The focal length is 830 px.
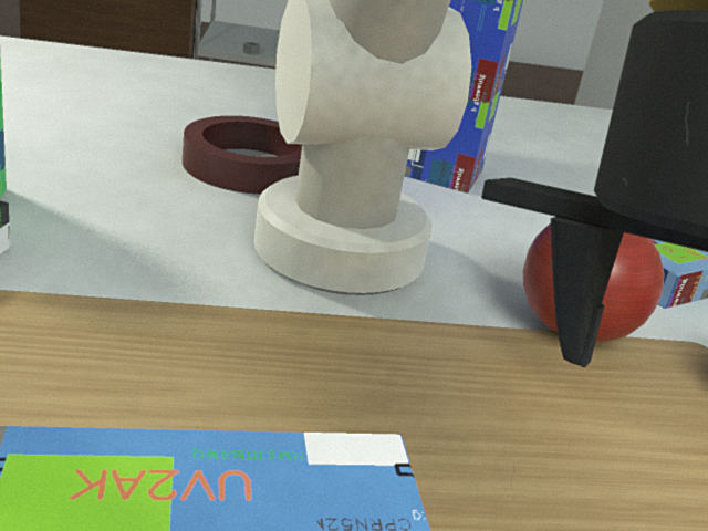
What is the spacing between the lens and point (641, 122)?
0.669ft

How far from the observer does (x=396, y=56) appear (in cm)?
44.5

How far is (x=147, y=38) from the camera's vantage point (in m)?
2.743

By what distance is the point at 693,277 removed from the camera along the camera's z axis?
54.4 cm

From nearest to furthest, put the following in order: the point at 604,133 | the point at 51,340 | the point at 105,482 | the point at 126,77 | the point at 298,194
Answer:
the point at 105,482 < the point at 51,340 < the point at 298,194 < the point at 126,77 < the point at 604,133

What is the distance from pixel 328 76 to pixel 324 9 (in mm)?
38

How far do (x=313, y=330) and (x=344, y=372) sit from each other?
0.040 metres

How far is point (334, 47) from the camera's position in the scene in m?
0.438

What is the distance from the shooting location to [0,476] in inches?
8.71

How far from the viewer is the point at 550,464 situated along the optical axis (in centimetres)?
38.4

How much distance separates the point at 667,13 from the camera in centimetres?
20.1

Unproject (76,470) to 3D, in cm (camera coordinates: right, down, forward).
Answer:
(-7.6, 5.6, 22.7)

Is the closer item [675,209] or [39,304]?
[675,209]

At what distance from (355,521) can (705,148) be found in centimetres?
13.1

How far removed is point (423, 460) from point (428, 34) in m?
0.224

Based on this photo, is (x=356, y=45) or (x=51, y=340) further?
(x=356, y=45)

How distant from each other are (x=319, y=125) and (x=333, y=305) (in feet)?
0.344

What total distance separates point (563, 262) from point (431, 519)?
155mm

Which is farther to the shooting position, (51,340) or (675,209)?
(51,340)

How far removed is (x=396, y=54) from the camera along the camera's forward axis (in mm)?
444

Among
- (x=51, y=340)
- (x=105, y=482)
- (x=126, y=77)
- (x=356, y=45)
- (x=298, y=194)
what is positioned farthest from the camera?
(x=126, y=77)

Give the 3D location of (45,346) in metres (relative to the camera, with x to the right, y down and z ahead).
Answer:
(-0.150, 0.040, 0.404)

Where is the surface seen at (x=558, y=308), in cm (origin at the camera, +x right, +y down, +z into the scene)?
(5.9, 1.2, 23.8)
